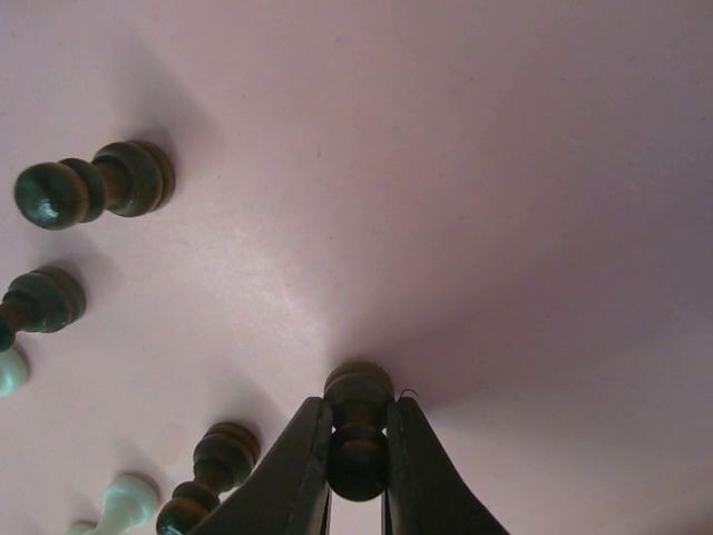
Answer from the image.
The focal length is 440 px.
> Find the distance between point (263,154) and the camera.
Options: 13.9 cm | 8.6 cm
8.6 cm
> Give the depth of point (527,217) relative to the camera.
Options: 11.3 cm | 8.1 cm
8.1 cm
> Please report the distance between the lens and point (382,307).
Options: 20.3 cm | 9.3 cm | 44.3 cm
9.3 cm
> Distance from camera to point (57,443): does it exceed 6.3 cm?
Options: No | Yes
Yes
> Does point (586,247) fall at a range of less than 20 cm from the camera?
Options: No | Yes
Yes
